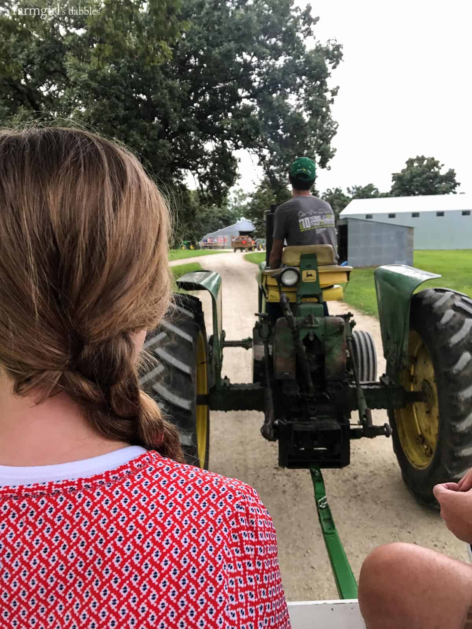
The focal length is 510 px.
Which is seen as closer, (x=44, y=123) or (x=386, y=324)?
(x=44, y=123)

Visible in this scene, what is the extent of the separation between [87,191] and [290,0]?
17023 millimetres

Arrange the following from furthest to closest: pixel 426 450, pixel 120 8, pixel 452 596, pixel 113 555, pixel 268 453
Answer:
pixel 120 8 → pixel 268 453 → pixel 426 450 → pixel 452 596 → pixel 113 555

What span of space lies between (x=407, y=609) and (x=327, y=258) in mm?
2395

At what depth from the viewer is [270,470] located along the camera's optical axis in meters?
3.86

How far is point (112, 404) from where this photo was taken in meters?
0.90

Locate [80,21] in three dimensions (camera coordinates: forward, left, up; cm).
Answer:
(1073, 331, 623)

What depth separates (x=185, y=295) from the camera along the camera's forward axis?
3.13 m

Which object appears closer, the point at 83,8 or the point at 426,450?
the point at 426,450

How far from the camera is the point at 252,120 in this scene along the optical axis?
14258 mm

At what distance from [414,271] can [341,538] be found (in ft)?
6.01

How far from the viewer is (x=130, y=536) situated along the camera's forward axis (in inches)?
28.3

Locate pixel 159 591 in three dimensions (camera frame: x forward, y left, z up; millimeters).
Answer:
(709, 108, -389)

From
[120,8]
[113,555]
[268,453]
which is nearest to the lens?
[113,555]

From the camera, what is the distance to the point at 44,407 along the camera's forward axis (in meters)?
0.84

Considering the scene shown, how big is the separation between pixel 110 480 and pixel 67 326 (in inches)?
9.7

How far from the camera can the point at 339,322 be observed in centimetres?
316

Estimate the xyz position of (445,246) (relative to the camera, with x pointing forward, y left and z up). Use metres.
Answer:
(35.22, -14.62, 4.75)

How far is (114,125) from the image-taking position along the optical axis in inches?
505

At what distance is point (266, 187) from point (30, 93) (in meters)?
7.45

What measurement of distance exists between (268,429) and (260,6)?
49.1 ft

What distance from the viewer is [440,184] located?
49938 mm
